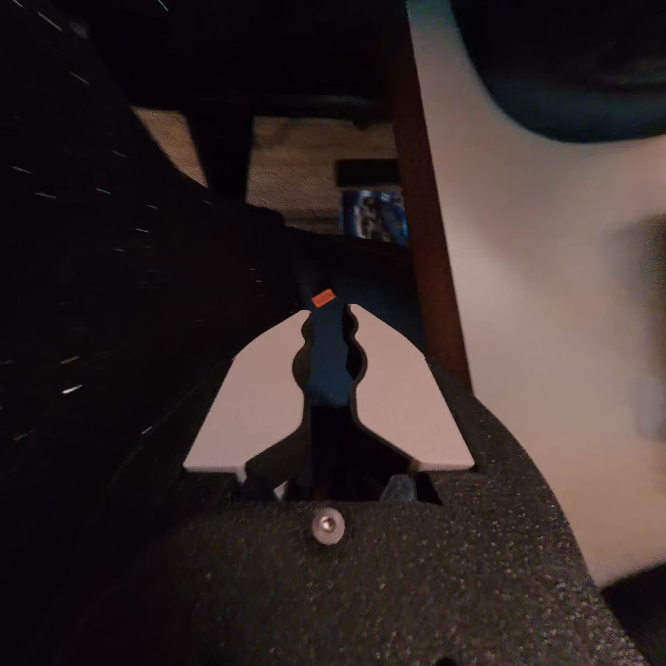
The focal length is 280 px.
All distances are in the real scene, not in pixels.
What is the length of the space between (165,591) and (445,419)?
0.214ft

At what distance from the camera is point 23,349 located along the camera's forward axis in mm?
60

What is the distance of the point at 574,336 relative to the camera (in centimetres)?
10.9

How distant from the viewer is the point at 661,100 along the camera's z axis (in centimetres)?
11.5

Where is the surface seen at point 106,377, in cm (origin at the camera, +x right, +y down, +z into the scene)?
(-5.8, 1.1, 7.1)

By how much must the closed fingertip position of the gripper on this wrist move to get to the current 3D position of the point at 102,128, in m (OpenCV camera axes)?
(-0.068, -0.052, -0.060)

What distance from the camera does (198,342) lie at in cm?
9.7

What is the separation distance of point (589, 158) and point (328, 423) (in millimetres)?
170

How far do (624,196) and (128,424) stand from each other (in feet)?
0.679

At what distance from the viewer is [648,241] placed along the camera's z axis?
0.121 m

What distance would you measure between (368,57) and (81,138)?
0.485 ft

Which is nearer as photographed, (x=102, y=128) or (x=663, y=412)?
(x=102, y=128)

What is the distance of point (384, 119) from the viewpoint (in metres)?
0.177

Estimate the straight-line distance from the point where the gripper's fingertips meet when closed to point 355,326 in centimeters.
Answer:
3.7

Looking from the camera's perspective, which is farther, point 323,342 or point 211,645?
point 323,342

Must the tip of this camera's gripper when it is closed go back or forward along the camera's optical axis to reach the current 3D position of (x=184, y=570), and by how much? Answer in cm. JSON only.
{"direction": "back", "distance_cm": 9.9}

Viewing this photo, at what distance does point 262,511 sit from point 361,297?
0.517 ft

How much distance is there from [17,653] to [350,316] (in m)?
0.125

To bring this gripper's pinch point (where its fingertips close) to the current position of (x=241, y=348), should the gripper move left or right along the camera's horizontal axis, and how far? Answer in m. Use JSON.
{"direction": "left", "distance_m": 0.039}

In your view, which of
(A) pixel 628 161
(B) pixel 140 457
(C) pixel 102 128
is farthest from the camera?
(A) pixel 628 161

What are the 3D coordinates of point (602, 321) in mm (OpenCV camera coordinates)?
(108, -5, 112)

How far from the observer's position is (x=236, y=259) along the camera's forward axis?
5.89 inches

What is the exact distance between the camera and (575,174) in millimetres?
123

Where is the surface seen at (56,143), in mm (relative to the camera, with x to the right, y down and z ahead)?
(-72, -49, 73)

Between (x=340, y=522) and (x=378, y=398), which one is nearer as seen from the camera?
(x=340, y=522)

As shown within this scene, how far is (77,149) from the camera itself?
0.251 ft

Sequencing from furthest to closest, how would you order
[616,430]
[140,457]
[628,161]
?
1. [628,161]
2. [616,430]
3. [140,457]
